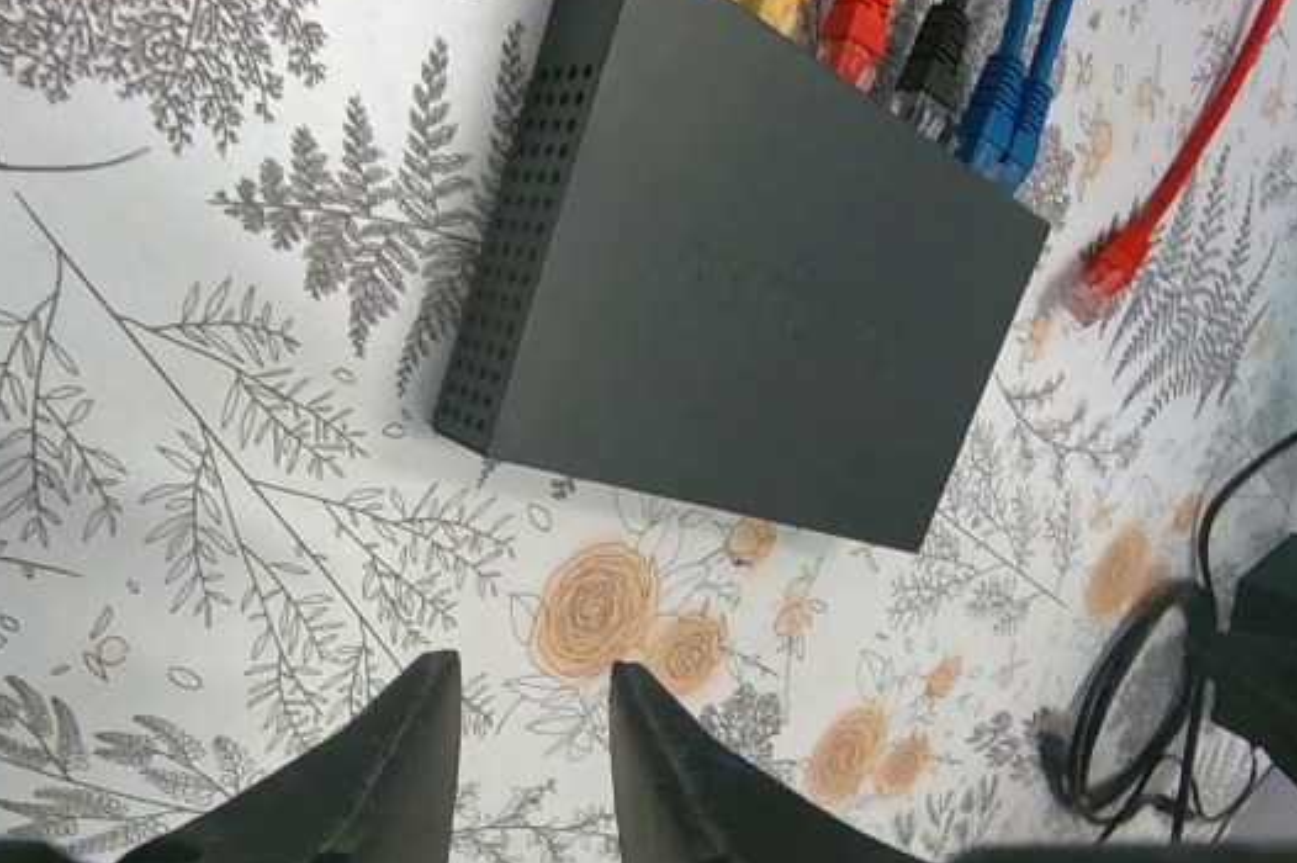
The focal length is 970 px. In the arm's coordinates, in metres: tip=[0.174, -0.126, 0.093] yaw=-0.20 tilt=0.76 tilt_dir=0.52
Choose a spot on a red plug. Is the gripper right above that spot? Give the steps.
Red plug: pixel (859, 16)
Spot straight below the gripper: (324, 533)
Offset right in the picture: about 0.128 m
Offset up in the picture: about 0.104 m
Picture right, in the arm's axes = (cos(yaw), sin(yaw)) = (cos(-0.20), sin(-0.20)) = (0.980, -0.199)
Picture up, in the arm's axes = (-sin(yaw), cos(yaw)) = (0.199, 0.980)
Move = offset right * picture right + offset up * picture up = 0.128 * (0.980, -0.199) + 0.104 * (0.199, 0.980) = (0.146, 0.076) m
Target = tip + move = (0.174, -0.126) + (0.146, 0.076) = (0.320, -0.050) m
Length of the move = sqrt(0.146^2 + 0.076^2) = 0.165 m
Lined up (within 0.02 m)? 0.165 >= 0.02, so no
